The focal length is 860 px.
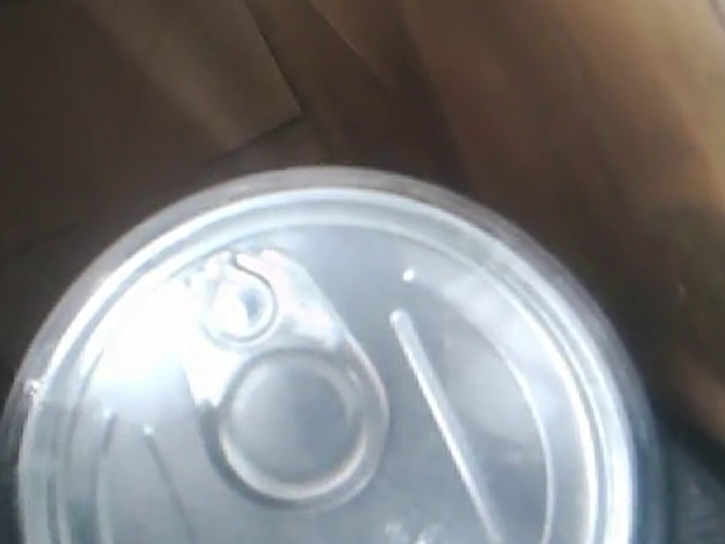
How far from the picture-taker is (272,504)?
0.323 ft

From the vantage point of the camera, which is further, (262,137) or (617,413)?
(262,137)

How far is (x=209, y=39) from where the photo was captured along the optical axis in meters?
0.32

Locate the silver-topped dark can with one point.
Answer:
(332,430)

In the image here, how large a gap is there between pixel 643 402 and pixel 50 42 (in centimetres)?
27.0

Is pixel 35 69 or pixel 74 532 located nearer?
pixel 74 532

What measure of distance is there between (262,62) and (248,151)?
0.04 metres

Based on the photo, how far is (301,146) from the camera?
0.32m

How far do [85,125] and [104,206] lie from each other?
3.1 cm

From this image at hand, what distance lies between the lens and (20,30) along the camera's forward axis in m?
0.31

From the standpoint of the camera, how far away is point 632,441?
0.336ft

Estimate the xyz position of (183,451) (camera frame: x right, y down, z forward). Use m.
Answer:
(-0.020, 0.020, 0.098)

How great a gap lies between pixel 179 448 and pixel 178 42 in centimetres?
24.9

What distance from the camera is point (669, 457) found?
0.10 metres

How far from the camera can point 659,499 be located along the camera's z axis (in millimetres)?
100

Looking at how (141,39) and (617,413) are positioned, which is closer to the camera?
(617,413)

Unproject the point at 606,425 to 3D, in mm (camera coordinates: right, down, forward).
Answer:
(28, 17, 102)

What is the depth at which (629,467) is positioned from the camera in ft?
0.33
